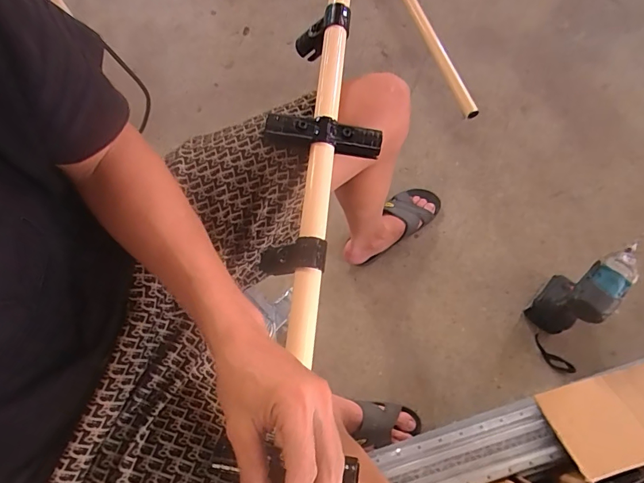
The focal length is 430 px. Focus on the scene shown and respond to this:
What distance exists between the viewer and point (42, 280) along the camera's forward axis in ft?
1.066

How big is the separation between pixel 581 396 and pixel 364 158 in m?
0.546

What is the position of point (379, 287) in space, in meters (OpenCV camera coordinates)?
(0.128, 0.101, 0.940)

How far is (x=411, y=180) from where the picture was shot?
100.4 centimetres

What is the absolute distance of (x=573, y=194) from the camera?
997 millimetres

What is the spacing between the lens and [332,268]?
0.949 meters

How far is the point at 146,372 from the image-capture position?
16.78 inches

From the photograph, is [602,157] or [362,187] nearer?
[362,187]

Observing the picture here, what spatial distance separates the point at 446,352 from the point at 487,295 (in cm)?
15.7

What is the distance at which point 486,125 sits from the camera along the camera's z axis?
1.057m

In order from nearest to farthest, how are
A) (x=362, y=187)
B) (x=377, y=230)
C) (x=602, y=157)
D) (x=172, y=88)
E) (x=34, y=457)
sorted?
(x=34, y=457) < (x=362, y=187) < (x=377, y=230) < (x=602, y=157) < (x=172, y=88)

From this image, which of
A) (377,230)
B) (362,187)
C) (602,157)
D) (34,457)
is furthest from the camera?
(602,157)

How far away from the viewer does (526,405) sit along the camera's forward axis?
0.712 m

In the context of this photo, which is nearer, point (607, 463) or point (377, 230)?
point (607, 463)

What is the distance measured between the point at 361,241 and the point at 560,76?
682 millimetres

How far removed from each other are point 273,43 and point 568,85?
0.765 m

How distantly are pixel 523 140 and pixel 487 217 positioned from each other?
228mm

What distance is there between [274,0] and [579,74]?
82.9 centimetres

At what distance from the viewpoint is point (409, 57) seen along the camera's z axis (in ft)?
3.576

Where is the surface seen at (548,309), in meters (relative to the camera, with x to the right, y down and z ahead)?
(0.442, 0.133, 0.830)

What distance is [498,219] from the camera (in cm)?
99.7

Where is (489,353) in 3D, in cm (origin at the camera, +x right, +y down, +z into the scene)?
(34.7, 23.2, 88.3)

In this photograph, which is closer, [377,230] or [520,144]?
[377,230]
